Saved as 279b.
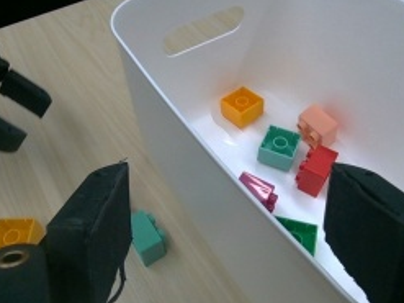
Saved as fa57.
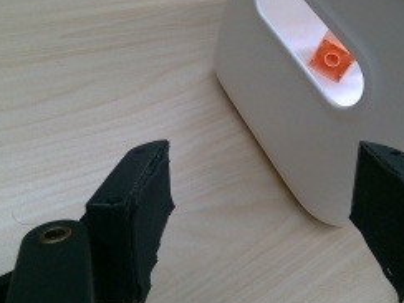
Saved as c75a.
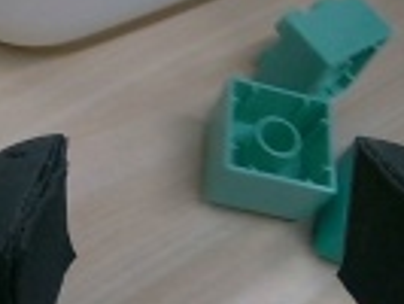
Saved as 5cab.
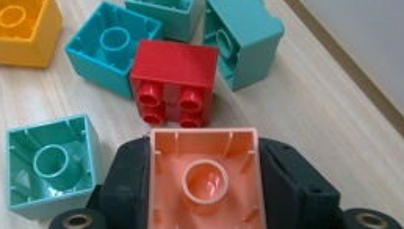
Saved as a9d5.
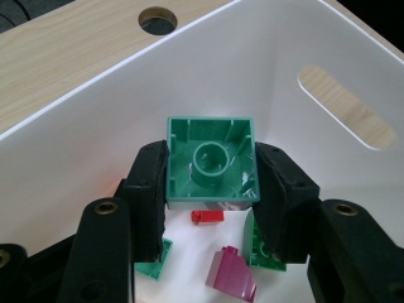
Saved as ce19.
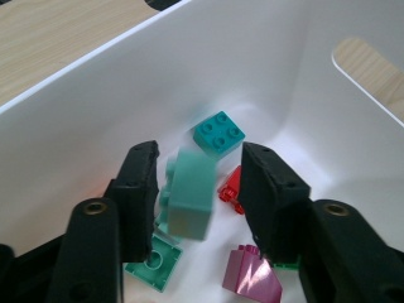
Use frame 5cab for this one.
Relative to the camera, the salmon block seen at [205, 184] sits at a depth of 3.8 inches.
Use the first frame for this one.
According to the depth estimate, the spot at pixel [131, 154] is 13.8 inches from the camera.
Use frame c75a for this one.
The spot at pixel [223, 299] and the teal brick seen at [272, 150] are 1.7 inches apart.
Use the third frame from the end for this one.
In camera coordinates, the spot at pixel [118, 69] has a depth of 5.5 inches.
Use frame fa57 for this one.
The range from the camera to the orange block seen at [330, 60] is 11.6 inches.
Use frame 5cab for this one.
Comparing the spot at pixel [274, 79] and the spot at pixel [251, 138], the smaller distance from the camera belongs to the spot at pixel [251, 138].
